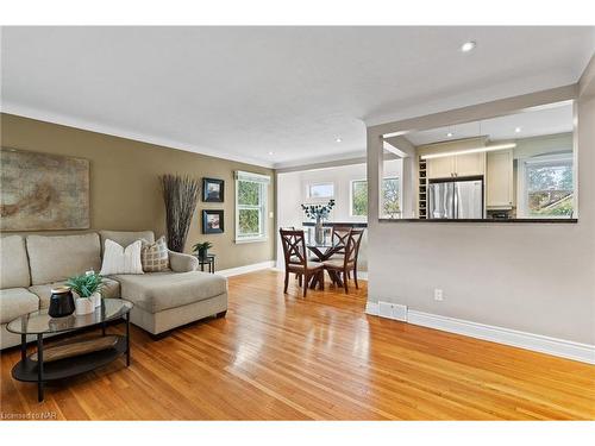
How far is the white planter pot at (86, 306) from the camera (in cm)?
216.2
